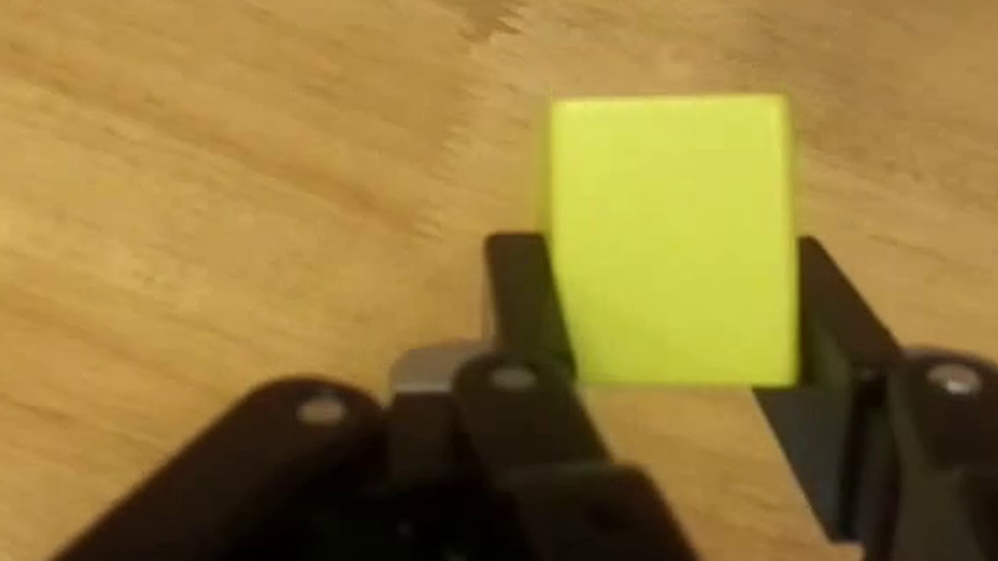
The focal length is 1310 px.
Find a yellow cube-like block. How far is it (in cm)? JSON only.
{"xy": [667, 187], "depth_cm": 15.3}
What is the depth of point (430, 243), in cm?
28.6
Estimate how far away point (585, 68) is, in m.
0.29
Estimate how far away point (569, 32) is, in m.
0.29
